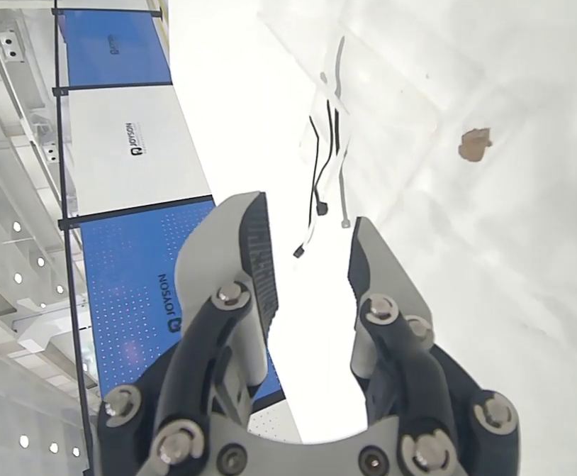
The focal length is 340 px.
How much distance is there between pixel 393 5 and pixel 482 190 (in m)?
0.087

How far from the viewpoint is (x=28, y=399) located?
539.0 centimetres

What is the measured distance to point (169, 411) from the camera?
6.8 centimetres

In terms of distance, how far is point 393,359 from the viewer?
7.7 cm

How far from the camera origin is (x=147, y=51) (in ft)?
10.849

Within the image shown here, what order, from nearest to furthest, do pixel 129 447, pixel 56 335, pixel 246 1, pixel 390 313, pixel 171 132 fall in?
pixel 129 447
pixel 390 313
pixel 246 1
pixel 171 132
pixel 56 335

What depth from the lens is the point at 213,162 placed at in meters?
0.463

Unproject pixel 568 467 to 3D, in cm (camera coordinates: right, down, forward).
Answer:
(9.8, 8.1, 11.1)

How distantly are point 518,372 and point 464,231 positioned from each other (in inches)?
2.19

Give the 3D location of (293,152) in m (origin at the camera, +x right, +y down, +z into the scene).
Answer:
(0.004, -0.062, 0.244)

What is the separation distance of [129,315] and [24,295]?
4.670 m

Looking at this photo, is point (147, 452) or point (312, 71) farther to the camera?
point (312, 71)

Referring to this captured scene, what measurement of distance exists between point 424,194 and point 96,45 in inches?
157.33

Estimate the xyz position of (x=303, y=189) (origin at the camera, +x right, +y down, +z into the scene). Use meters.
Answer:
(0.011, -0.035, 0.242)

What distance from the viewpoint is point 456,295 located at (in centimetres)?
14.1

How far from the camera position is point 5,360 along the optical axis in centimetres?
531.6

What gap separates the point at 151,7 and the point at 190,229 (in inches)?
123.42

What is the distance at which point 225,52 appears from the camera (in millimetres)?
334

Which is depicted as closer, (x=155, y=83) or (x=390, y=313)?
(x=390, y=313)

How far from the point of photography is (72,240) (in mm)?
2173

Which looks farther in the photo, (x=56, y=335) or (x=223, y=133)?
(x=56, y=335)

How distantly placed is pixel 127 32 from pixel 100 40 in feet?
1.014

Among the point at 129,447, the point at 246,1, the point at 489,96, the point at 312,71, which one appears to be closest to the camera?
the point at 129,447
